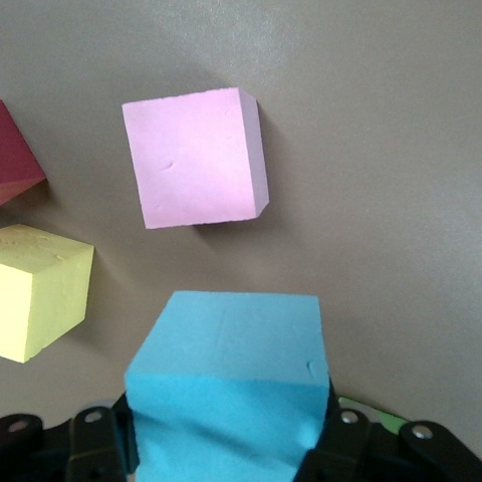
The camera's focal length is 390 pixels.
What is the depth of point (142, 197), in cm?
19.7
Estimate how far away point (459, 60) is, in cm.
21.8
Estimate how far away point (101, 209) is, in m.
0.268
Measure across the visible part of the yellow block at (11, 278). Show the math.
Physical size: about 9.0 cm
Opposite edges: (1, 357), (19, 225)
Size in pixels = sqrt((19 - 1)^2 + (357 - 225)^2) = 133 px
